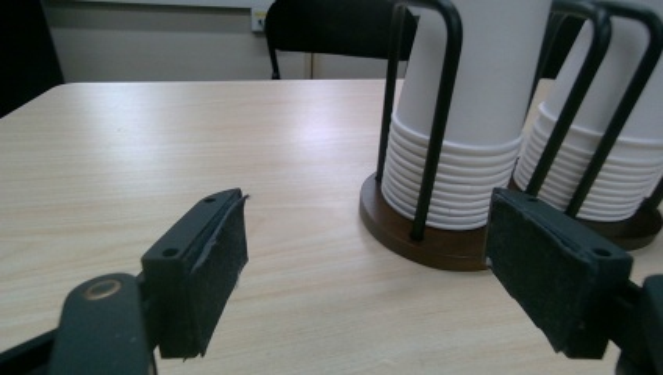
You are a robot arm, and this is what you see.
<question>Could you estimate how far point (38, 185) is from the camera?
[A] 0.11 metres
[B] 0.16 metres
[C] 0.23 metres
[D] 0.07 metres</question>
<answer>C</answer>
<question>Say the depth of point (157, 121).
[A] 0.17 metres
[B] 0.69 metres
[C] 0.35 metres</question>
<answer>C</answer>
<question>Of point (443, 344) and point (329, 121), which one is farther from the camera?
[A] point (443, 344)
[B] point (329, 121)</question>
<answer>B</answer>
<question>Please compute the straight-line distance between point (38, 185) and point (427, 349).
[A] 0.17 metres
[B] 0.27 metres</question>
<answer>B</answer>
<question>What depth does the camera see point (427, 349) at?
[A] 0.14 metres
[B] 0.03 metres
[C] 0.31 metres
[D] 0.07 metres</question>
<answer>A</answer>
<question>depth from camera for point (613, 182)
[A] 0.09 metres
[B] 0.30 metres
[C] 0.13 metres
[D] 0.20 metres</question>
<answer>D</answer>
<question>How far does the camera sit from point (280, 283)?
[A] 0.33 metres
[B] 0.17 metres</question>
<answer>B</answer>
